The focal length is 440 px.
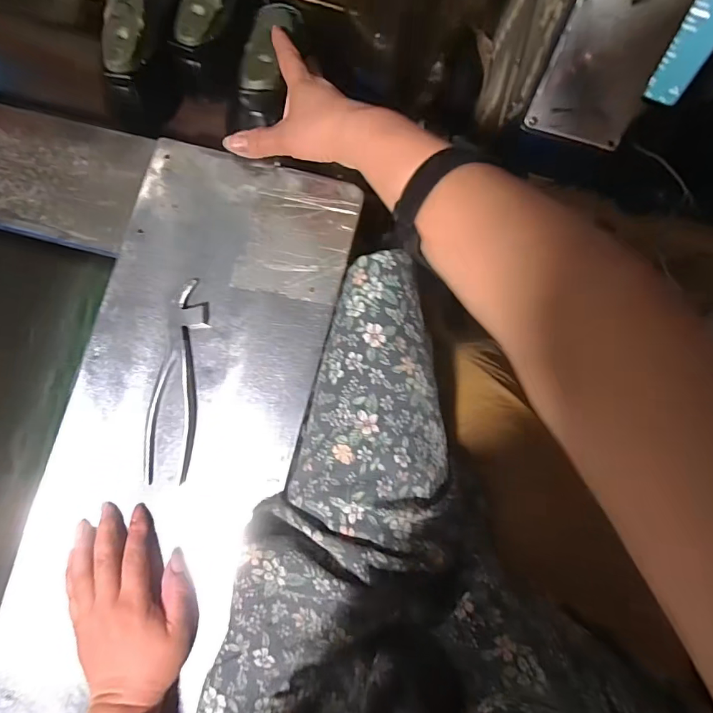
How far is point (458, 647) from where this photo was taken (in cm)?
31.8

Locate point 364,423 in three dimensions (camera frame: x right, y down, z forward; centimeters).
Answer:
(0.6, 5.6, 38.0)

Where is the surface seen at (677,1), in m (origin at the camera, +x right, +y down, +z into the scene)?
(0.366, -0.406, 0.503)

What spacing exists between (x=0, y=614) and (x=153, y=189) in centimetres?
42.4

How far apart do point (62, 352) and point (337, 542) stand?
33.5 centimetres

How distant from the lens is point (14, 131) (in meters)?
0.45

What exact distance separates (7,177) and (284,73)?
0.32 metres

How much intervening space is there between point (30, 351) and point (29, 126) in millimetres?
247

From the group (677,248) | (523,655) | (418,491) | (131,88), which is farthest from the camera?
(677,248)

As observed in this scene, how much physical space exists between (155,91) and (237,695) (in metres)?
0.60

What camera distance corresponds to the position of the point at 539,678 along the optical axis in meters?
0.30

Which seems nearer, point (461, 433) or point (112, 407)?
point (112, 407)

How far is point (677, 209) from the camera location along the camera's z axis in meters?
0.66

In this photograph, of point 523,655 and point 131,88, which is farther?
point 131,88

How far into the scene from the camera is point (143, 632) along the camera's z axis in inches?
14.63

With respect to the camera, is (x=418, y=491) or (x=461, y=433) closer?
(x=418, y=491)

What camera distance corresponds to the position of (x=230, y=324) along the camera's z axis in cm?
43.3

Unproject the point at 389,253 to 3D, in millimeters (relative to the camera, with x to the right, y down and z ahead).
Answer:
(31, -100, 420)

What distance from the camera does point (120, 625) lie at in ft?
1.21

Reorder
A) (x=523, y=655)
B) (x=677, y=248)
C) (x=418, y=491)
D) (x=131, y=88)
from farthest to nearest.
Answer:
(x=677, y=248), (x=131, y=88), (x=418, y=491), (x=523, y=655)

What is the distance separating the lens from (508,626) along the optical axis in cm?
32.2

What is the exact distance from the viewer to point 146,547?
1.320ft

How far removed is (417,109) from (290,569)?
2.780ft
